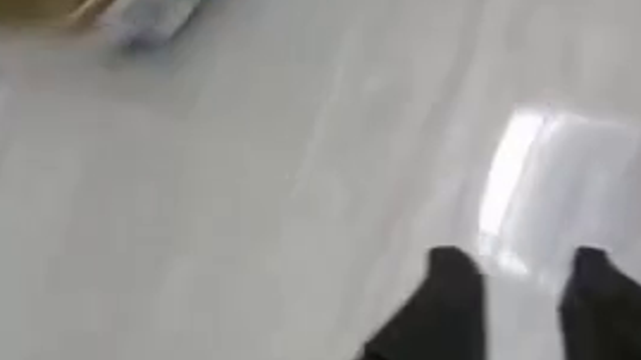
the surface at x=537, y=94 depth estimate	23 centimetres
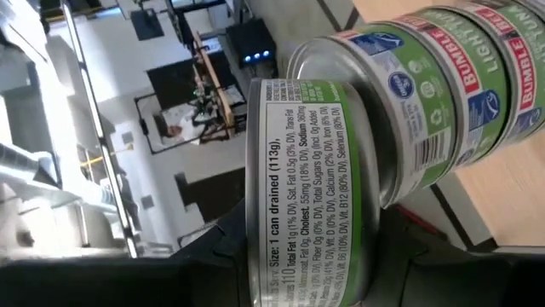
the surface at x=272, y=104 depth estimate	8 centimetres
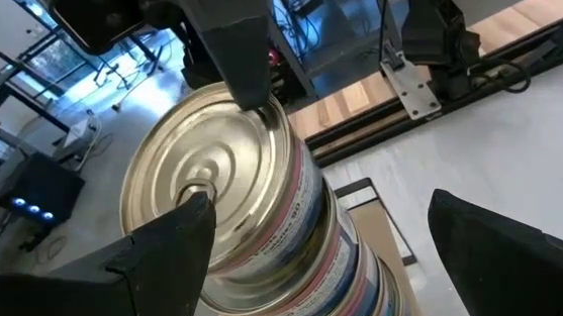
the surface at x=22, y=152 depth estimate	290 centimetres
